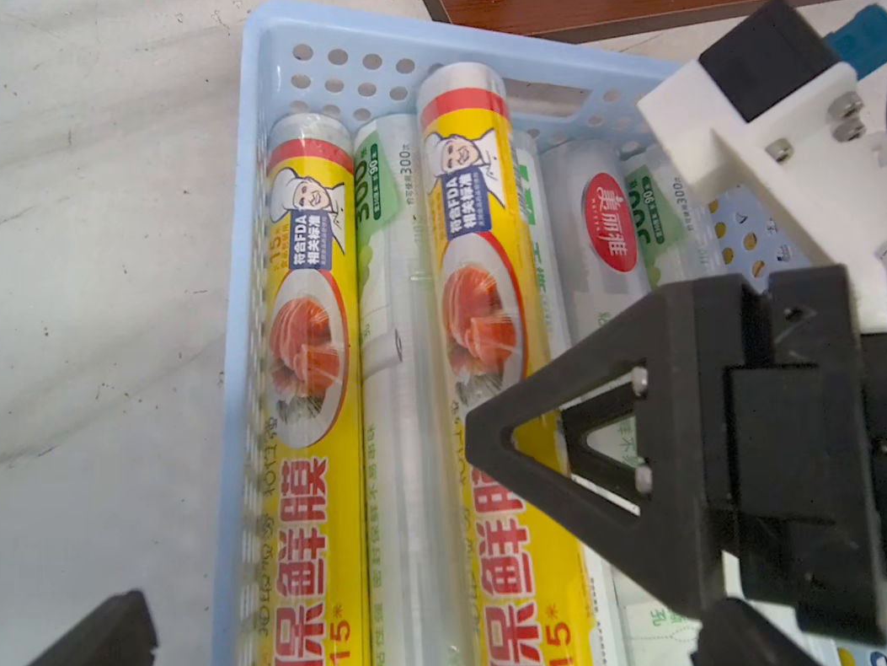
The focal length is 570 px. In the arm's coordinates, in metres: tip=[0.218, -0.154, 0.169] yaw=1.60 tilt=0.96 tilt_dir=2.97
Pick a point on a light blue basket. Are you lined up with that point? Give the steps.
Light blue basket: at (250, 160)
Going straight down, the gripper lands at: (345, 619)
Error right in the image ≈ -0.048 m
Error up in the image ≈ 0.135 m
Image right, in the arm's axes = (cos(yaw), sin(yaw)) = (cos(1.60), sin(1.60)) = (-0.029, 1.000)
Image up, in the arm's axes = (-sin(yaw), cos(yaw)) = (-1.000, -0.029)
Move = error right · image right + error up · image up = -0.048 · (-0.029, 1.000) + 0.135 · (-1.000, -0.029) = (-0.134, -0.052) m
New position = tip + move = (0.218, -0.154) + (-0.134, -0.052) = (0.084, -0.206) m
Length of the move = √((-0.134)² + (-0.052)²) = 0.144 m
Lined up (within 0.02 m)? 0.144 ≥ 0.02, so no
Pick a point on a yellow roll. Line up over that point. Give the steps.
Yellow roll: at (478, 299)
Going straight down, the gripper lands at: (345, 619)
Error right in the image ≈ 0.037 m
Error up in the image ≈ 0.099 m
Image right, in the arm's axes = (cos(yaw), sin(yaw)) = (cos(1.60), sin(1.60)) = (-0.029, 1.000)
Image up, in the arm's axes = (-sin(yaw), cos(yaw)) = (-1.000, -0.029)
Move = error right · image right + error up · image up = 0.037 · (-0.029, 1.000) + 0.099 · (-1.000, -0.029) = (-0.100, 0.034) m
New position = tip + move = (0.218, -0.154) + (-0.100, 0.034) = (0.118, -0.120) m
Length of the move = √((-0.100)² + 0.034²) = 0.106 m
Lined up before the move (within 0.02 m)? 0.106 ≥ 0.02, so no
